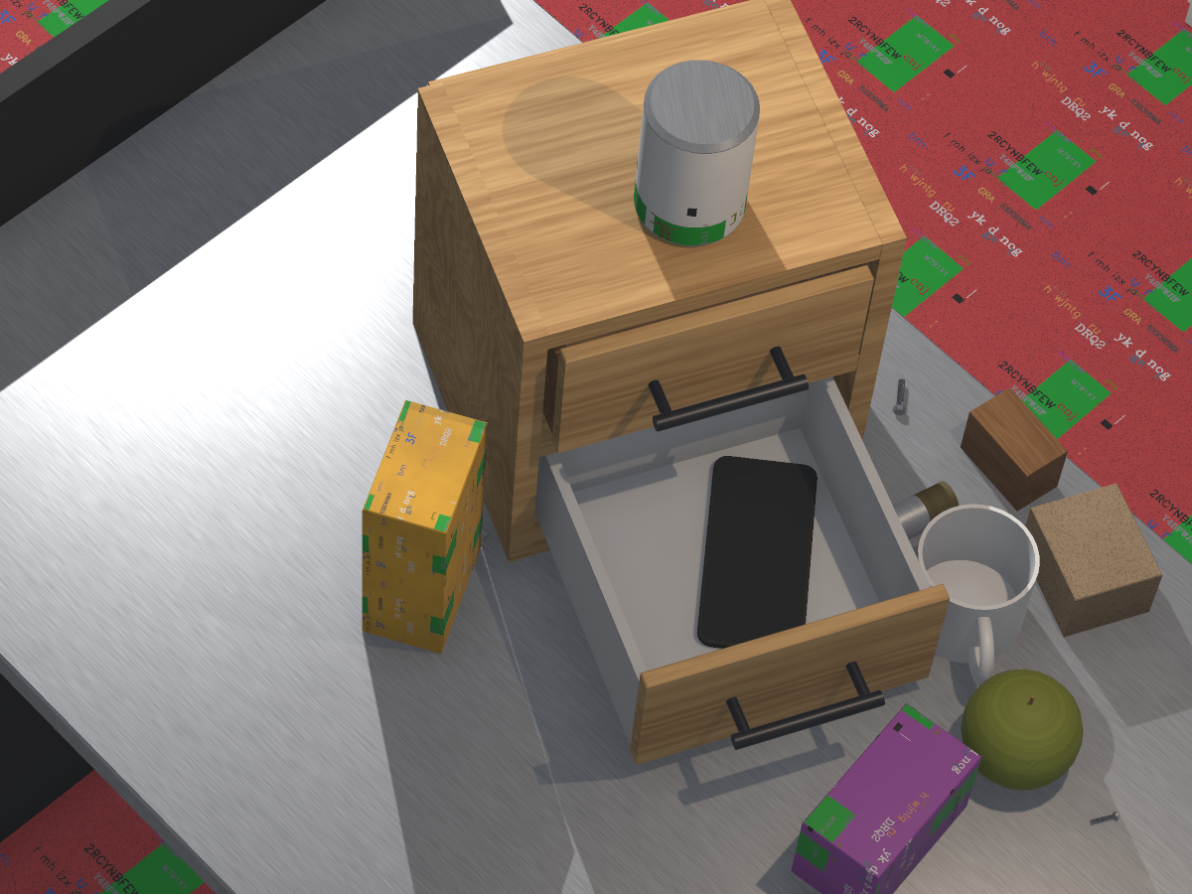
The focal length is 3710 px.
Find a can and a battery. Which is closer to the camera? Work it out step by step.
Can: pixel (695, 152), depth ≈ 233.7 cm
Battery: pixel (925, 507), depth ≈ 263.3 cm
Comparison: 233.7 < 263.3
Answer: can
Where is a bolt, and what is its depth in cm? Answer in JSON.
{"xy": [900, 398], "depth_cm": 270.4}
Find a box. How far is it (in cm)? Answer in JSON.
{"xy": [423, 525], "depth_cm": 244.0}
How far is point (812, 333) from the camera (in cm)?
247.8
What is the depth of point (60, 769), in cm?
346.8
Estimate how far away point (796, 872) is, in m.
2.500
